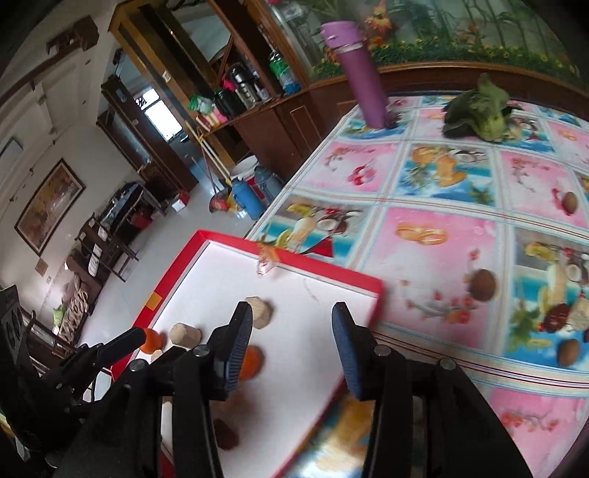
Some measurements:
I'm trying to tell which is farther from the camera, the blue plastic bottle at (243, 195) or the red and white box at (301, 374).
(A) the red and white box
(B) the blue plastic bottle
B
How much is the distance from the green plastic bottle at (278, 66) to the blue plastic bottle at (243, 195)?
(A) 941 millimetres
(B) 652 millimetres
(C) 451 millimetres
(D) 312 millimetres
A
